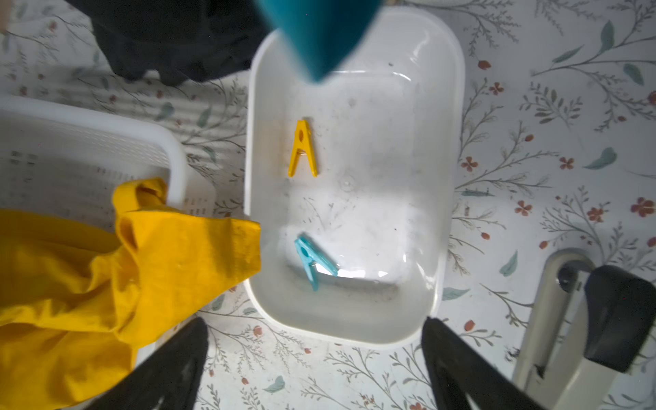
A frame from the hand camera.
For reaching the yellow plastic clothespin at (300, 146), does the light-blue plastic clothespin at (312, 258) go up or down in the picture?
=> up
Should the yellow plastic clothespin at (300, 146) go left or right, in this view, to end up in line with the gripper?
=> right
